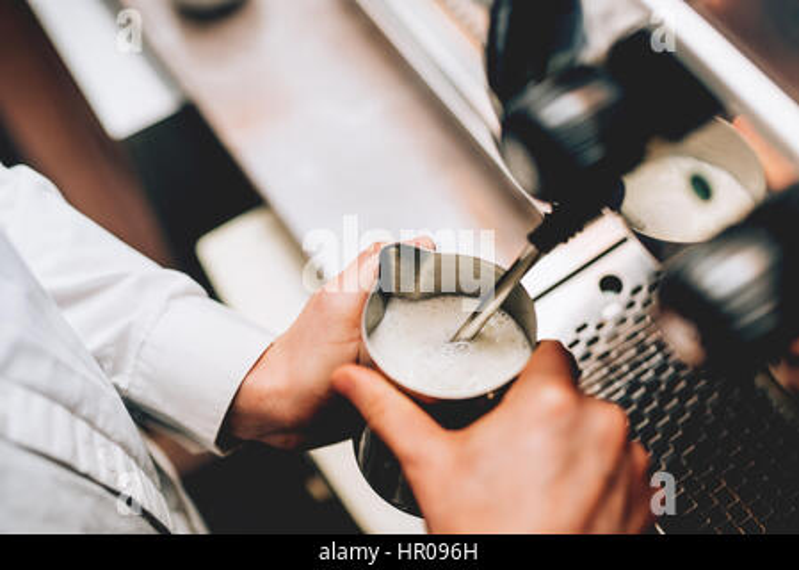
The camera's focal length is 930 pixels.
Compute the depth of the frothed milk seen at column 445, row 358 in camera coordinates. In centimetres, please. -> about 49.5 centimetres
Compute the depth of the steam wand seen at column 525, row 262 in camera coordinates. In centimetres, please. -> about 45.3 centimetres
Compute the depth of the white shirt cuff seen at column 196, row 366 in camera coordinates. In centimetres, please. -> about 61.4 centimetres
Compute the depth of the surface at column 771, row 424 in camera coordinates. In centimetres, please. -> about 53.6 centimetres
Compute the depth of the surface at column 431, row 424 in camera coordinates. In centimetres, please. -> about 45.2 centimetres
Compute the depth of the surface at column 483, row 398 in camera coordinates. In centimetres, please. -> about 44.8 centimetres
